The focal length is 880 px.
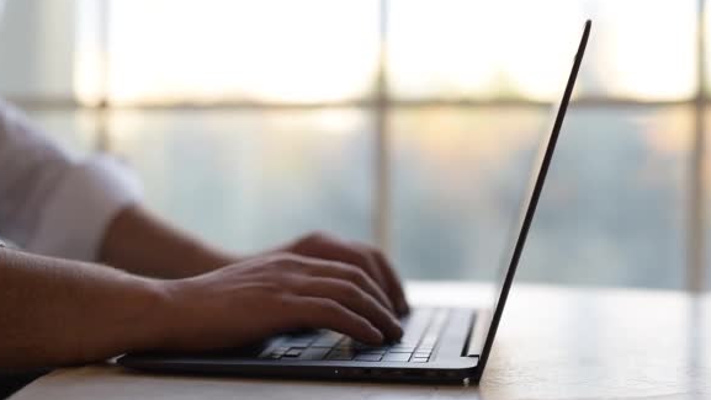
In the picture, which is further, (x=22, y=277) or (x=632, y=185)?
(x=632, y=185)

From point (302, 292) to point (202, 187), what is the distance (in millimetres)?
1698

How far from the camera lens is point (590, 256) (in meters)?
2.24

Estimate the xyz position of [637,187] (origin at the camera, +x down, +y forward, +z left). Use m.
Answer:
(-0.03, 2.19, -0.71)

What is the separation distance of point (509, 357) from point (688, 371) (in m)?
0.15

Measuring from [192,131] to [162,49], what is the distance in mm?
228

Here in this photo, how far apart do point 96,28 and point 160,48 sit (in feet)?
0.62

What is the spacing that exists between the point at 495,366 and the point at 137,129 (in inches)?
71.9

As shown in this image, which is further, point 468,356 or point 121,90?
point 121,90

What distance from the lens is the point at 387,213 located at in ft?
7.48

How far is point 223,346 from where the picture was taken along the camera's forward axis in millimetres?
716

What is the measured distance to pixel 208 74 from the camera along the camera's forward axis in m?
2.31

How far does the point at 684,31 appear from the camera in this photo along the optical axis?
6.95 ft

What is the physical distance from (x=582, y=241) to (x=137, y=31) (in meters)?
1.29

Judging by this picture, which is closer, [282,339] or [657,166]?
[282,339]

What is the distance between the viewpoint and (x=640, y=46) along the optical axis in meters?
2.15

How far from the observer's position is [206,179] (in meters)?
2.39

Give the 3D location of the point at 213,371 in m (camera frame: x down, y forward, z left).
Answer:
(0.13, 0.67, 0.11)

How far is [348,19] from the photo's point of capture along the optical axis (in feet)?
7.37

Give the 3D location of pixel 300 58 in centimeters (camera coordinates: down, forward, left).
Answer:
(-37, 227, 14)

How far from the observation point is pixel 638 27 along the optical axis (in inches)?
84.5
